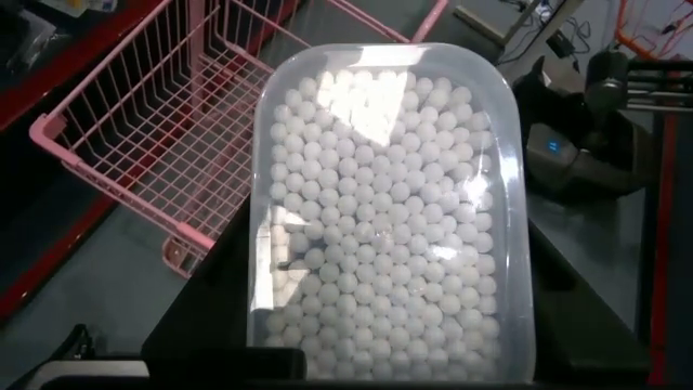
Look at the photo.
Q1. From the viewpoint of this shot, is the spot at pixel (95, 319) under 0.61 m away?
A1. No.

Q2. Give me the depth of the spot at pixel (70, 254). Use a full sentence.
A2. Measured from the camera, the spot at pixel (70, 254) is 102.1 cm away.

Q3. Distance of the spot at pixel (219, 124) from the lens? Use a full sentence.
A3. Seen from the camera, the spot at pixel (219, 124) lies at a depth of 127.1 cm.

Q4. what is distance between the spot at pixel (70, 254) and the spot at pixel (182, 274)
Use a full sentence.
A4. Measured point to point, the spot at pixel (70, 254) and the spot at pixel (182, 274) are 33.5 cm apart.

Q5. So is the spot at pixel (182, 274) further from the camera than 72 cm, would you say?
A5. Yes.

